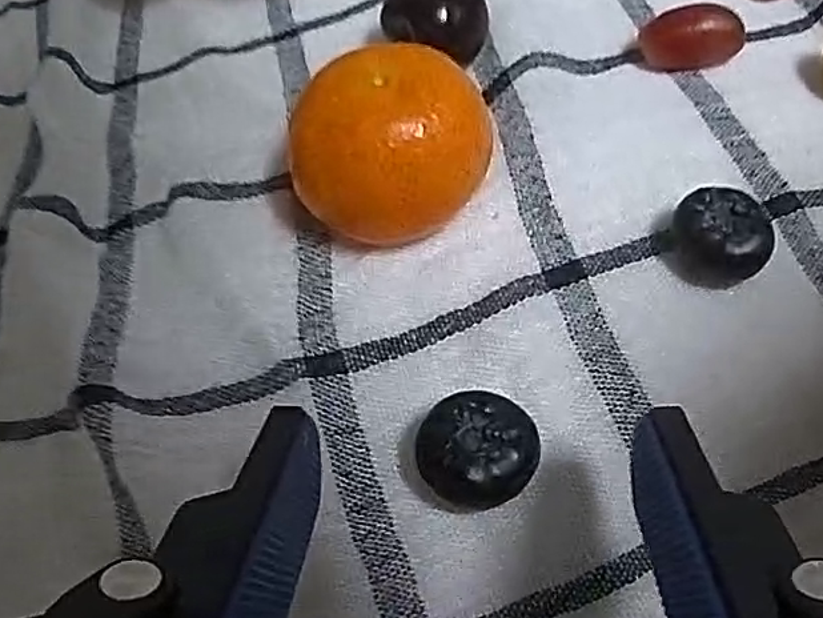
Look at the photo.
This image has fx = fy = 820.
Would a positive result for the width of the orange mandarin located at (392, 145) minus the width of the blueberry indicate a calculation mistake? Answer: No
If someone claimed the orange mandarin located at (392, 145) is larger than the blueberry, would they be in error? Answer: No
